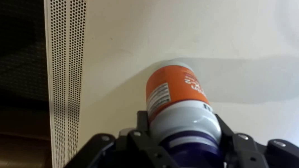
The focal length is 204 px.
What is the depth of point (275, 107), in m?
0.232
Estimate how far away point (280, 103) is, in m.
0.229
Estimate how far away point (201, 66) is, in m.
0.202
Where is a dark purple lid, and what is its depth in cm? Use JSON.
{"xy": [197, 151], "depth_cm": 11.7}
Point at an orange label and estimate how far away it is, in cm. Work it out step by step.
Location: (181, 83)
Edge pixels: (146, 97), (198, 81)
Apparent span = sqrt((198 - 146)^2 + (97 - 81)^2) = 54 px
Real span: about 4.6 cm
Depth = focal length * real span / apparent span = 204 * 4.6 / 54 = 17.4 cm
